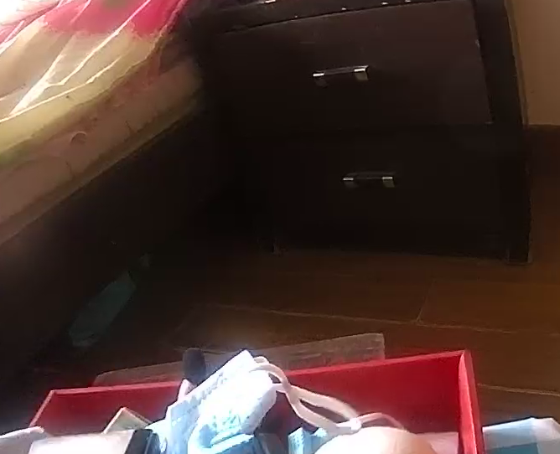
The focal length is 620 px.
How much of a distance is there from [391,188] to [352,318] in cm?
22.5

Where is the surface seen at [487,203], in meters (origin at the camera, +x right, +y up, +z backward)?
(0.329, 0.042, -0.955)

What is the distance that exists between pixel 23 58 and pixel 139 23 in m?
0.202

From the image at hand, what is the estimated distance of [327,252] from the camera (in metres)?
1.148

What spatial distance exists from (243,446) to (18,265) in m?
0.691

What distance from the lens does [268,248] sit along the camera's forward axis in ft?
3.953

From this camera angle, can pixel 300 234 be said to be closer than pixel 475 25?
No

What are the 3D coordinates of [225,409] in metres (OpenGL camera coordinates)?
(-0.011, -0.039, -0.128)

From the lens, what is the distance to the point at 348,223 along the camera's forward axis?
1094 millimetres

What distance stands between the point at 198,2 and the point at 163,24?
10.2cm

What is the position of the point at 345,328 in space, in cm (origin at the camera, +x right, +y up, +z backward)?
(10.1, -15.3, -94.0)

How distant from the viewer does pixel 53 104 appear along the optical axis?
0.788 m

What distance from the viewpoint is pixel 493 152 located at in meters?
0.910

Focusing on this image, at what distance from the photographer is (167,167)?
0.993m

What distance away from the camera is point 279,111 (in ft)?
3.407

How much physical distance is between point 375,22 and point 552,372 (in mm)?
547

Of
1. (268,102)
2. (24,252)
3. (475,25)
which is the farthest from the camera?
(268,102)

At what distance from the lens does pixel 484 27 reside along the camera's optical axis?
826mm

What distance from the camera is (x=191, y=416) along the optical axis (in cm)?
13.1

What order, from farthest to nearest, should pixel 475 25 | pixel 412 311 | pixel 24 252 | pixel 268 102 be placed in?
pixel 268 102, pixel 412 311, pixel 475 25, pixel 24 252

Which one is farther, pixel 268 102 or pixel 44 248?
pixel 268 102

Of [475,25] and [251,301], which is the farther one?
[251,301]

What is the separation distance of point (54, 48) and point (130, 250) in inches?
14.91
